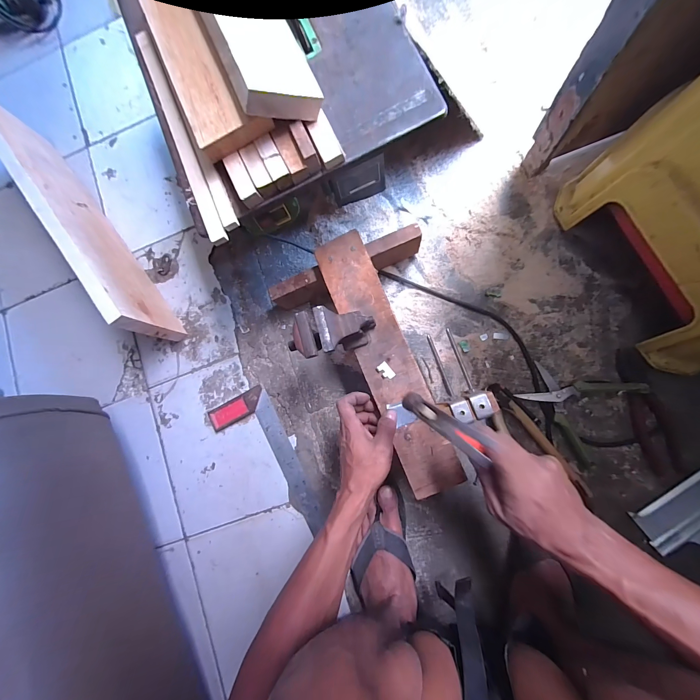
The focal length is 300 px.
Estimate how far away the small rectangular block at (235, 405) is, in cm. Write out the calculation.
Edges: (208, 418), (262, 389)
True span ≈ 11.7 cm
Span in pixels = √((262 - 208)² + (418 - 389)²) = 61 px
Distance from the camera = focal length × true span / span in pixels = 300 × 11.7 / 61 = 57.5 cm
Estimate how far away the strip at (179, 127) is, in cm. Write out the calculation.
Edges: (138, 32), (219, 243)
True span ≈ 29.3 cm
Span in pixels = √((219 - 138)² + (243 - 32)²) = 226 px
Distance from the camera = focal length × true span / span in pixels = 300 × 29.3 / 226 = 38.9 cm
